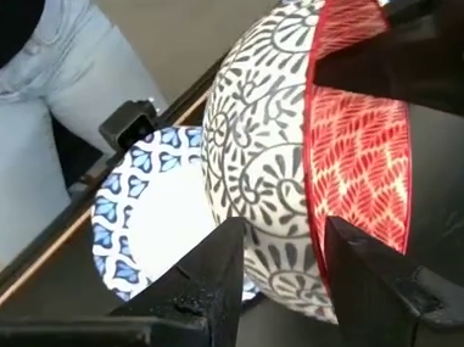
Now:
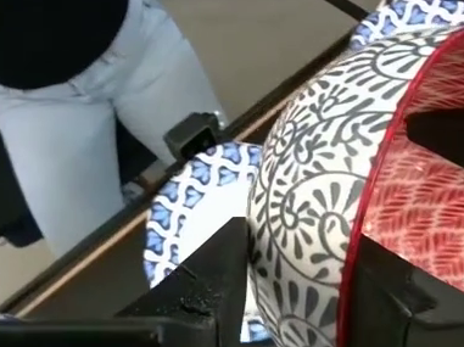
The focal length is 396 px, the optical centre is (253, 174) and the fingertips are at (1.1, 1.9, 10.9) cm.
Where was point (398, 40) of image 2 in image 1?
[286, 14]
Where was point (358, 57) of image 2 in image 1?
[257, 39]
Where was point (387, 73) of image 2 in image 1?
[288, 49]
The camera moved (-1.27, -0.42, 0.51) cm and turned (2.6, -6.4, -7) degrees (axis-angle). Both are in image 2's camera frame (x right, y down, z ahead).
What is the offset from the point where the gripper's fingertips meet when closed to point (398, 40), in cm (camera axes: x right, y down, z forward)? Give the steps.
In image 1: (286, 14)
Lens distortion: small
Corrected for the turn = (286, 14) rotated by (-2.6, 6.4, 7) degrees = (348, 40)
Shift in x = 348 - 398 = -50 px
Pixels from centre = 348 - 253 = 95 px
Depth = (focal length × move right - pixels from centre × move ahead) / shift = (396 × (-1.27) - 95 × 0.51) / (-50) = (-502.92 - 48.45) / (-50) = -551.37 / (-50) = 11.0 cm
Right of the camera = (x - centre x) × depth / focal length = (398 - 253) × 11.0 / 396 = 4.0 cm
Down from the camera = (y - centre y) × depth / focal length = (40 - 174) × 11.0 / 396 = -3.7 cm
From the fingertips = (right, down, depth) - fingertips = (4.0, -3.7, 11.0) - (1.1, 1.9, 10.9) = (2.9, -5.6, 0.1) cm
Would the fingertips close on that exact spot? no
